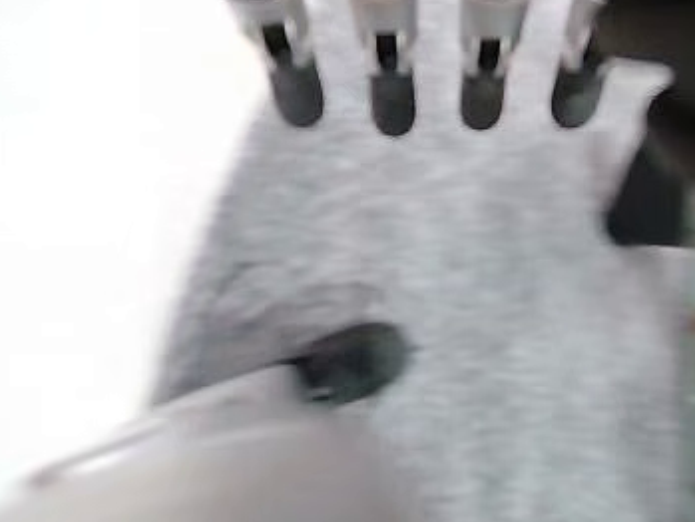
What's the distance from my viewpoint to the spot at (281,260)? (Unit: cm) Answer in a sentence. That's 66 cm.
Estimate the true distance between the spot at (245,24) and the spot at (383,98). (Unit: cm) Answer in a sentence. They're about 5 cm apart.
distance from camera to the spot at (166,385)? (Unit: cm) Answer in a sentence. That's 64 cm.
Distance, the spot at (618,501) to the spot at (498,54)? (Unit: cm) Tell me briefly. Looks like 56 cm.
Report the depth value at the spot at (618,501). (Unit: cm) Answer in a sentence. It's about 58 cm away.
Tell me the distance from the viewpoint to the spot at (245,24). (Unit: cm) Tell me briefly. 14 cm.
Check whether the spot at (498,54) lies at a greater depth than the spot at (383,98). (yes/no) no
